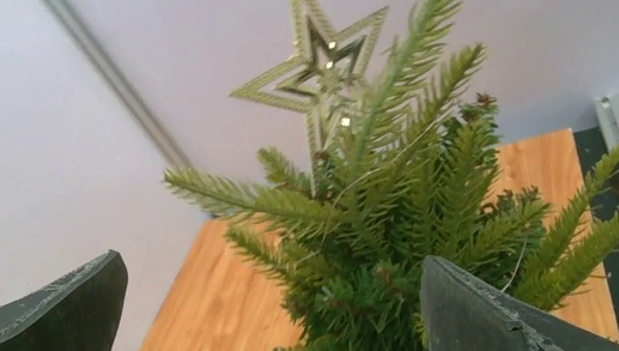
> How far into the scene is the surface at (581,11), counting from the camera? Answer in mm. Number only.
734
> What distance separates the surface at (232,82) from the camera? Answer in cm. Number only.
92.0
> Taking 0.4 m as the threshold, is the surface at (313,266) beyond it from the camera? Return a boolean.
false
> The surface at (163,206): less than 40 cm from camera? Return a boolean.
false
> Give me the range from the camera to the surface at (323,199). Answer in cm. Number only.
21.7
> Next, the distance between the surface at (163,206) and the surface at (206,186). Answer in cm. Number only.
85.4
